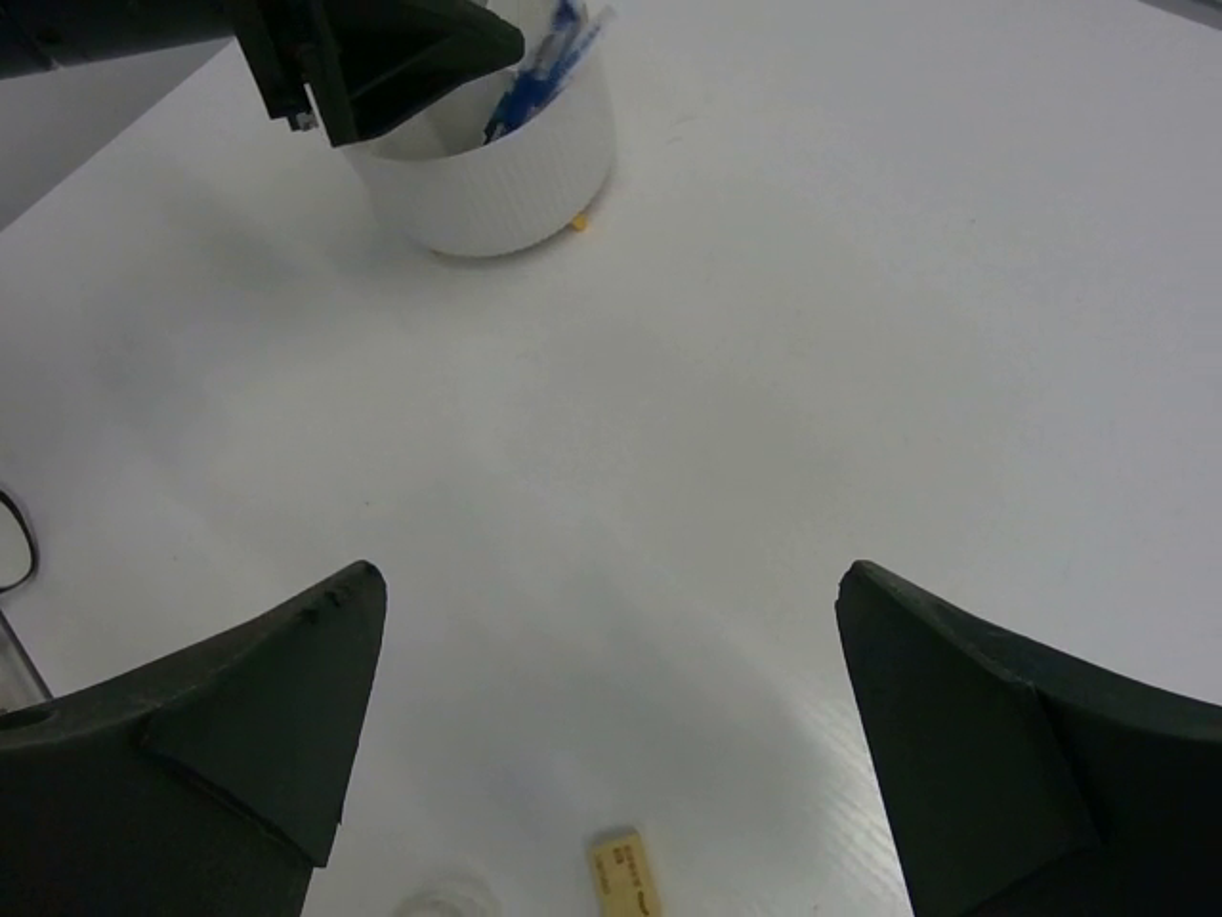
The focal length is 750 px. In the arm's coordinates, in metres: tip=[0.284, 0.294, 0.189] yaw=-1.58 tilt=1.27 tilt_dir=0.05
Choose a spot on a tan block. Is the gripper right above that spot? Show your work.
Tan block: pixel (621, 881)
Spot straight below the gripper: (699, 701)
Error right in the image ≈ -0.033 m
Error up in the image ≈ -0.070 m
Image right, in the arm's axes = (cos(yaw), sin(yaw)) = (cos(-1.58), sin(-1.58)) = (-0.009, -1.000)
Image up, in the arm's axes = (-sin(yaw), cos(yaw)) = (1.000, -0.009)
Move = error right · image right + error up · image up = -0.033 · (-0.009, -1.000) + (-0.070) · (1.000, -0.009) = (-0.070, 0.034) m
Target = tip + move = (0.284, 0.294) + (-0.070, 0.034) = (0.214, 0.328) m
Length of the move = √((-0.070)² + 0.034²) = 0.078 m
Lined up (within 0.02 m)? 0.078 ≥ 0.02, so no
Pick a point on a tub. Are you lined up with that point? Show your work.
Tub: pixel (487, 182)
Spot straight below the gripper: (699, 701)
Error right in the image ≈ -0.084 m
Error up in the image ≈ 0.240 m
Image right, in the arm's axes = (cos(yaw), sin(yaw)) = (cos(-1.58), sin(-1.58)) = (-0.009, -1.000)
Image up, in the arm's axes = (-sin(yaw), cos(yaw)) = (1.000, -0.009)
Move = error right · image right + error up · image up = -0.084 · (-0.009, -1.000) + 0.240 · (1.000, -0.009) = (0.241, 0.082) m
Target = tip + move = (0.284, 0.294) + (0.241, 0.082) = (0.525, 0.376) m
Length of the move = √(0.241² + 0.082²) = 0.255 m
Lined up (within 0.02 m)? 0.255 ≥ 0.02, so no
